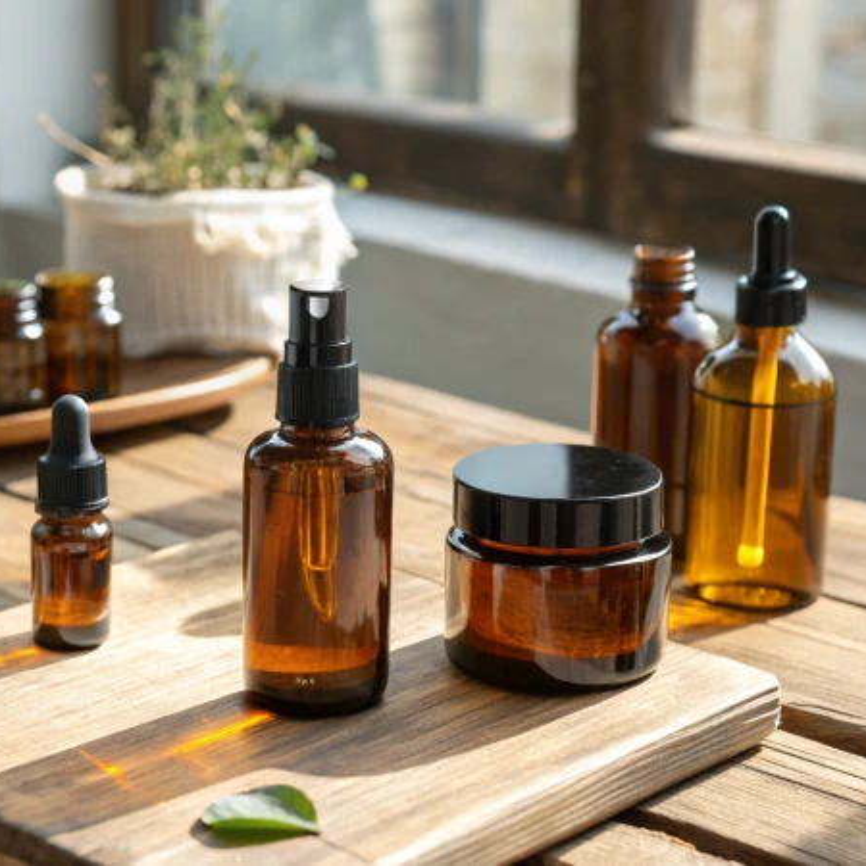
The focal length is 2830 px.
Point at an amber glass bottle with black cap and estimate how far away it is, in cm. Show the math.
Position in the image: (318, 526)
Endpoints: (314, 711), (318, 280)
Size in the image = sqrt((318 - 314)**2 + (711 - 280)**2) = 431 px
Physical size ~ 12.6 cm
Distance from the camera = focal length * physical size / size in the image = 2830 * 12.6 / 431 = 82.7 cm
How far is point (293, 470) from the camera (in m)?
0.817
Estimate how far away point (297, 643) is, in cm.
82.8
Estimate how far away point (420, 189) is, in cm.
155.5
